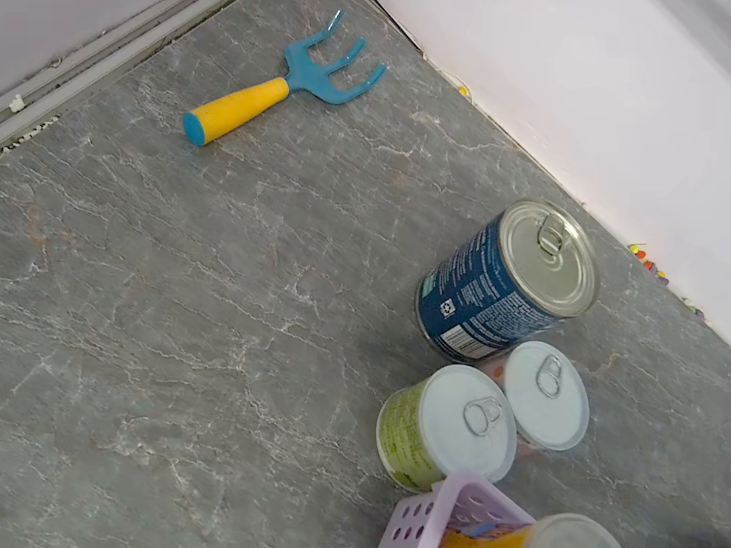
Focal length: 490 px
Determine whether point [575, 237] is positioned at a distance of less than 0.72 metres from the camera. Yes.
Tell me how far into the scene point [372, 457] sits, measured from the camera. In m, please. 0.357 metres.
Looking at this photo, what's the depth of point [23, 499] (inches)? 9.9 inches.
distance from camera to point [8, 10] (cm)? 34.7 centimetres.
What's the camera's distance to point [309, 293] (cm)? 38.7 centimetres.
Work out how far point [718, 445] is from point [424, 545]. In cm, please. 42.1 centimetres.
